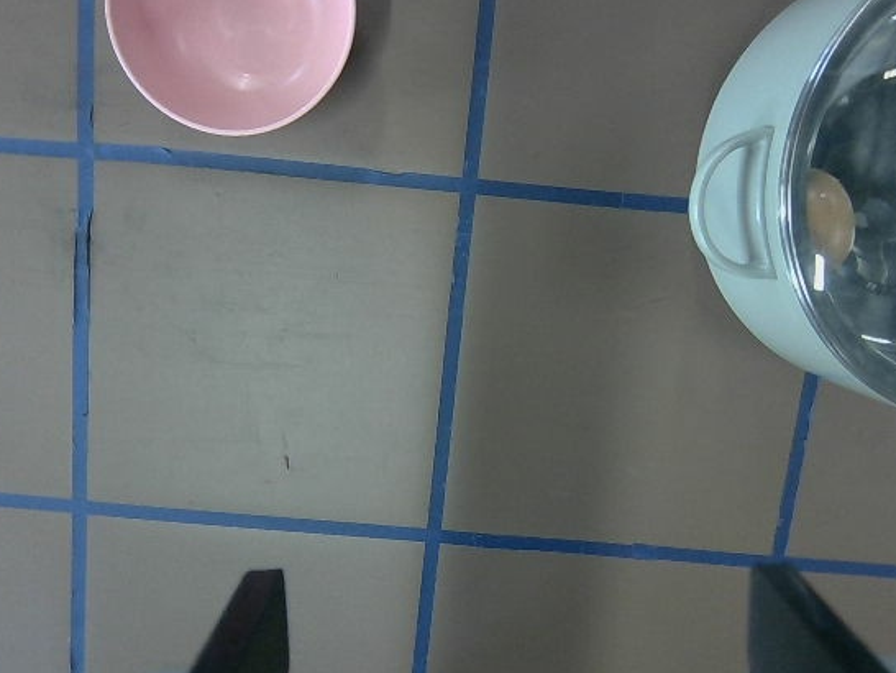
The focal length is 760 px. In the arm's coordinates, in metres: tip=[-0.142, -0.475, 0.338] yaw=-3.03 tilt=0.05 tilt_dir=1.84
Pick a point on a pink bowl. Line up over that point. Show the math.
Pink bowl: pixel (230, 9)
Where the gripper would land: (467, 316)
Error right in the image ≈ -0.141 m
Error up in the image ≈ 0.189 m
Image right, in the arm's axes = (cos(yaw), sin(yaw)) = (cos(-3.03), sin(-3.03)) = (-0.994, -0.111)
Image up, in the arm's axes = (-sin(yaw), cos(yaw)) = (0.111, -0.994)
Move = error right × image right + error up × image up = -0.141 × (-0.994, -0.111) + 0.189 × (0.111, -0.994) = (0.161, -0.172) m
Goal = tip + move = (-0.142, -0.475) + (0.161, -0.172) = (0.019, -0.647) m
Distance to move = √(0.161² + (-0.172)²) = 0.236 m
Already lined up (within 0.02 m)? 0.236 ≥ 0.02, so no
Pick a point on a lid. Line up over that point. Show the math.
Lid: pixel (877, 206)
Where the gripper would land: (467, 316)
Error right in the image ≈ 0.241 m
Error up in the image ≈ 0.071 m
Image right, in the arm's axes = (cos(yaw), sin(yaw)) = (cos(-3.03), sin(-3.03)) = (-0.994, -0.111)
Image up, in the arm's axes = (-sin(yaw), cos(yaw)) = (0.111, -0.994)
Move = error right × image right + error up × image up = 0.241 × (-0.994, -0.111) + 0.071 × (0.111, -0.994) = (-0.232, -0.097) m
Goal = tip + move = (-0.142, -0.475) + (-0.232, -0.097) = (-0.374, -0.572) m
Distance to move = √((-0.232)² + (-0.097)²) = 0.251 m
Already lined up (within 0.02 m)? 0.251 ≥ 0.02, so no
